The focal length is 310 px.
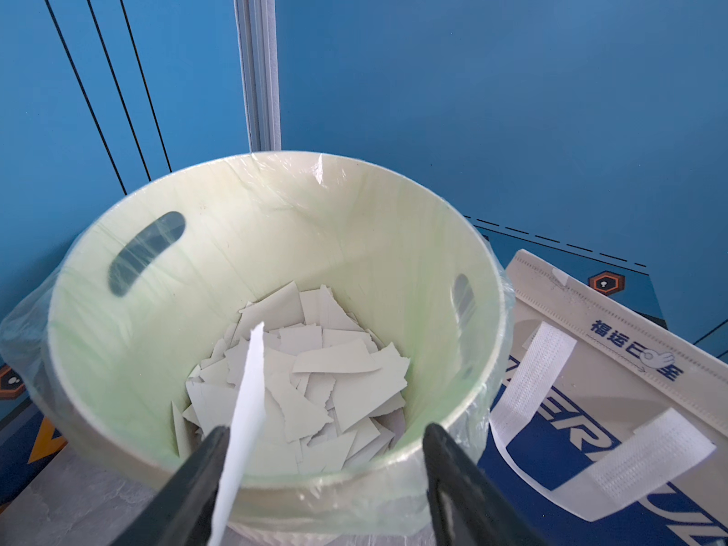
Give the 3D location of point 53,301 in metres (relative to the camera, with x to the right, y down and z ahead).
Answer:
(-0.157, 0.014, 0.137)

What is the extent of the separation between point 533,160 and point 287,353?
1.380ft

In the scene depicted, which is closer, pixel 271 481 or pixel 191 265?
pixel 271 481

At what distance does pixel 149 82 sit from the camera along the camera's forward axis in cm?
33.4

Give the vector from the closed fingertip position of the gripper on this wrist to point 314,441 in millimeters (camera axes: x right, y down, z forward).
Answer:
(-40, 107, 206)

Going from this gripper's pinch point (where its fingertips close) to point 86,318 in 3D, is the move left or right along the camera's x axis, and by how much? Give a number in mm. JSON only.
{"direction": "left", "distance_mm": 148}

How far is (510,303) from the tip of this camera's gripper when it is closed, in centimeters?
13.2

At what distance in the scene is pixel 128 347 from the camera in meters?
0.20

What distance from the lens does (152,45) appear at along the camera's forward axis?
32.6cm

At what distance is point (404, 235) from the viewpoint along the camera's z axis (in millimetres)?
290

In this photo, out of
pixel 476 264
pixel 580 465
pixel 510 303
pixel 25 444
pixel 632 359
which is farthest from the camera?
pixel 25 444

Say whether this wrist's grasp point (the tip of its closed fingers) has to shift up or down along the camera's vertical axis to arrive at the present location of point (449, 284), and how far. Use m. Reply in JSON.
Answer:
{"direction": "up", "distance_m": 0.041}

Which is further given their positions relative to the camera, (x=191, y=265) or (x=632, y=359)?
(x=191, y=265)

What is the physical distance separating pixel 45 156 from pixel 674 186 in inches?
28.11

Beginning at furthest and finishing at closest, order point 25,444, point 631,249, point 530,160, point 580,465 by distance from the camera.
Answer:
point 631,249
point 530,160
point 25,444
point 580,465

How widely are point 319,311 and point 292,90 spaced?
0.36m

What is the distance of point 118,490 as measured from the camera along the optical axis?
1.052ft

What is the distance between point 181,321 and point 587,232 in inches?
22.05

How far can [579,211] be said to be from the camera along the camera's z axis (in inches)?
19.04

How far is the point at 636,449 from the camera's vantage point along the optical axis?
9.23 inches

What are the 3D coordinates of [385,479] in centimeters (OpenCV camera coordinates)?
(0.7, 7.0, 11.3)

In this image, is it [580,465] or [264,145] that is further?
[264,145]

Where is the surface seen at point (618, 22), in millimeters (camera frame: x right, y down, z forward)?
(269, -252, 359)

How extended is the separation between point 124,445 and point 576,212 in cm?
56.8

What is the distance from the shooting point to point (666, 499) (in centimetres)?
24.6

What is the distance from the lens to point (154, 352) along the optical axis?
0.24 meters

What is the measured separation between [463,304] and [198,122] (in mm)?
434
